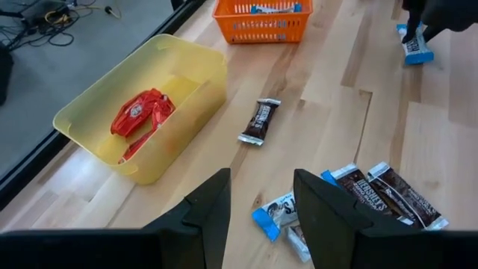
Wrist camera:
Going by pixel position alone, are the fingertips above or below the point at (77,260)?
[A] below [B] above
[B] above
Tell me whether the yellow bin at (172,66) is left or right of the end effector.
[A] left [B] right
[A] left
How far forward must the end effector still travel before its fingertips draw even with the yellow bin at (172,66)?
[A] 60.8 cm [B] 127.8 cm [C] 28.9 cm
[C] 28.9 cm
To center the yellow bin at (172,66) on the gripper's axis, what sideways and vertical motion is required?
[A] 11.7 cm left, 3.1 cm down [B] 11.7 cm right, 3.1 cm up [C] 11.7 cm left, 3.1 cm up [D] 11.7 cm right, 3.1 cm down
[C] 11.7 cm left, 3.1 cm up
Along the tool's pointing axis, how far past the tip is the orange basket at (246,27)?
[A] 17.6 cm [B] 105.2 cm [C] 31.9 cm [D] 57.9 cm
[C] 31.9 cm
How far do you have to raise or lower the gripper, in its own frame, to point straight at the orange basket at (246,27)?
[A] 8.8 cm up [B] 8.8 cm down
[A] 8.8 cm up
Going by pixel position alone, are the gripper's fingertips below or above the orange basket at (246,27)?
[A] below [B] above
[A] below
